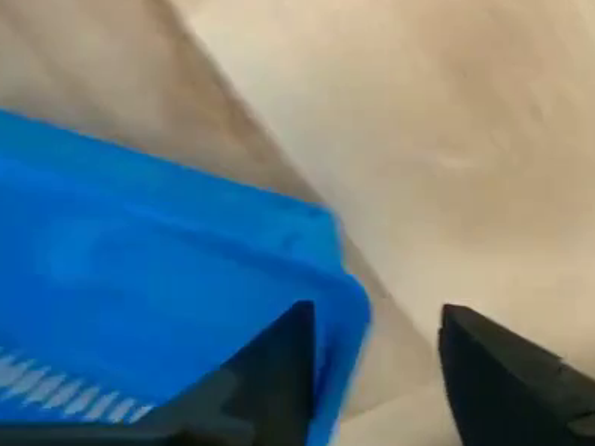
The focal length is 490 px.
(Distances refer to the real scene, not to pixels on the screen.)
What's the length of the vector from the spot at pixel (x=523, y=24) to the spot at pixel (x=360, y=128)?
4.5 cm

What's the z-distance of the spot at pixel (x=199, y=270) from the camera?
15.6 cm

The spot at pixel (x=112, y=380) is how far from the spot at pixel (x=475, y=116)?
15.6 cm

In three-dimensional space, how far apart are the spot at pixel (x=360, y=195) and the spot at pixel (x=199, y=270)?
5.8 cm

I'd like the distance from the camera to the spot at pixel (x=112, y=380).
18.5 cm

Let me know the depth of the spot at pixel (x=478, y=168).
12.1 cm

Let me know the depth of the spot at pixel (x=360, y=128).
12.8 cm

